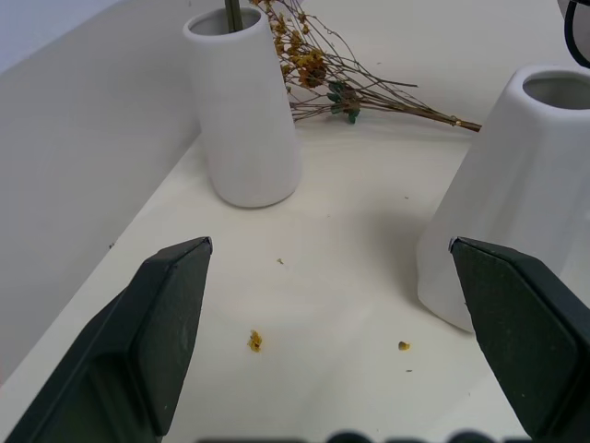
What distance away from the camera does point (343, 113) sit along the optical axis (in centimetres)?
36.8

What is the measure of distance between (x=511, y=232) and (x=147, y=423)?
0.530 feet

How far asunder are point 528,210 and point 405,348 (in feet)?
0.343

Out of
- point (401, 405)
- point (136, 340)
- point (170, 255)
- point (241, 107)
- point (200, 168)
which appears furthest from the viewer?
point (200, 168)

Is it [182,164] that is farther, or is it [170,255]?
[182,164]

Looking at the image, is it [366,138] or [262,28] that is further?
[366,138]

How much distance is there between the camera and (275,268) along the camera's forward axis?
0.261 meters

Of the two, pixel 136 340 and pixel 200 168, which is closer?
pixel 136 340

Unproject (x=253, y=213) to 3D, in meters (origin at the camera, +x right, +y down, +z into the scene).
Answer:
(-0.034, -0.007, 0.298)

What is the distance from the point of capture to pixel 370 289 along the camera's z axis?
0.241m

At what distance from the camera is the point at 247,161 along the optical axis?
27.6cm

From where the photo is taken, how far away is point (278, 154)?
0.923 ft

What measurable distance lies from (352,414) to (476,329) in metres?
0.128

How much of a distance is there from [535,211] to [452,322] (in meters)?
0.088

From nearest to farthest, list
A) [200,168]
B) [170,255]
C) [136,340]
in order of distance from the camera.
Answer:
[136,340] → [170,255] → [200,168]

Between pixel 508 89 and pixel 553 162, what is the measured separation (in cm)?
3.6

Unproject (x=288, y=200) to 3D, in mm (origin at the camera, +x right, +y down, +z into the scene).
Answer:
(-6, -18, 304)

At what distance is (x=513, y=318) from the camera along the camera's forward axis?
7.5cm

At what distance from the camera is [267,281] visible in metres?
0.254

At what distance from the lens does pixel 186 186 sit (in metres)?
0.326

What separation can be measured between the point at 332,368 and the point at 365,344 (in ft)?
0.081

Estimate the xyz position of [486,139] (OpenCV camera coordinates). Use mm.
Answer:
(86, -37, 162)

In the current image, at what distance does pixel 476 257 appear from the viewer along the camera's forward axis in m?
0.093
